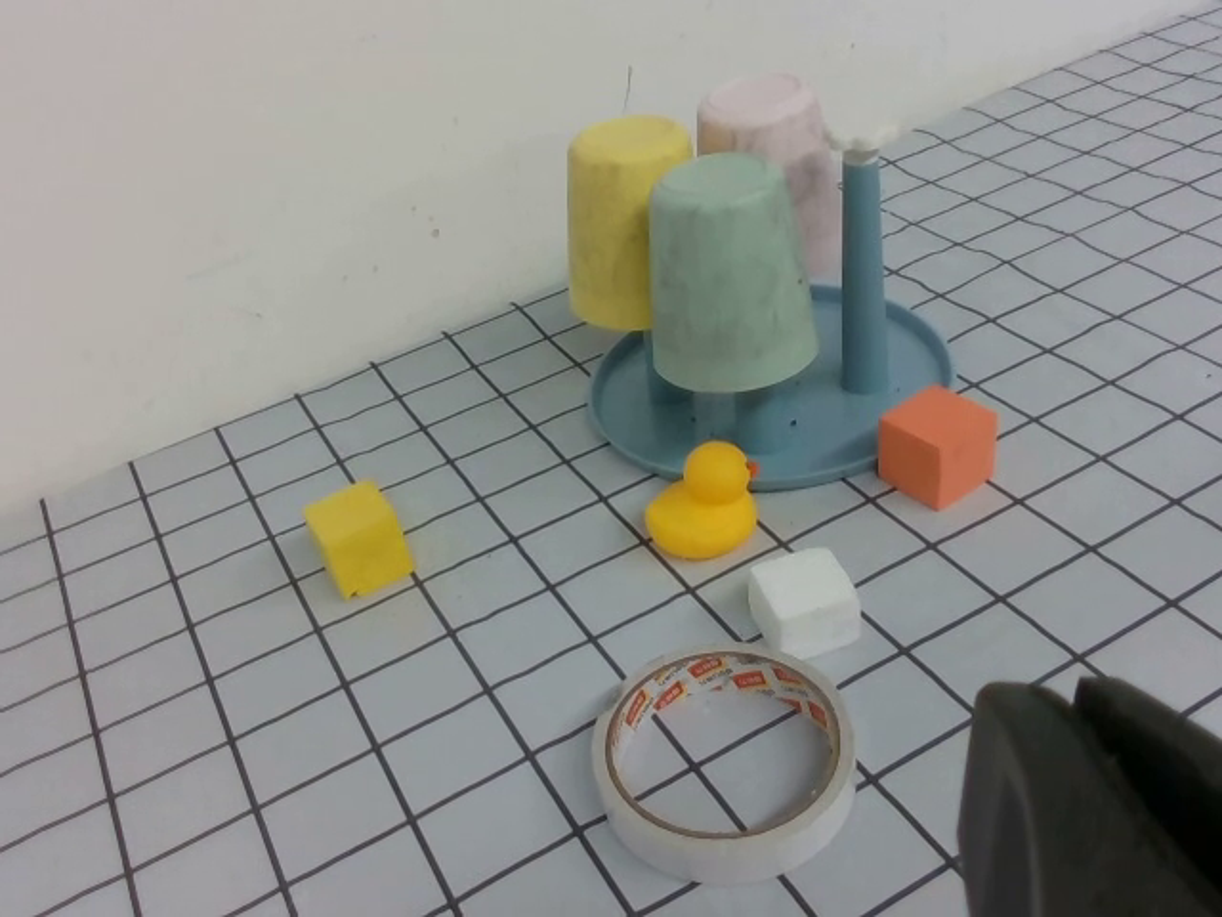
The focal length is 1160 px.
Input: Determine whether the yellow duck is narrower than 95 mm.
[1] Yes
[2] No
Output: 1
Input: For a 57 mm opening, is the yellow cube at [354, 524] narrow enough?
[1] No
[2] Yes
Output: 2
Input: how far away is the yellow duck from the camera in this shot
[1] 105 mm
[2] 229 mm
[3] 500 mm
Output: 3
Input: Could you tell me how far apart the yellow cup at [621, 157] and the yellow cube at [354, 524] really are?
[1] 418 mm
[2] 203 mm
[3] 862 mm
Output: 2
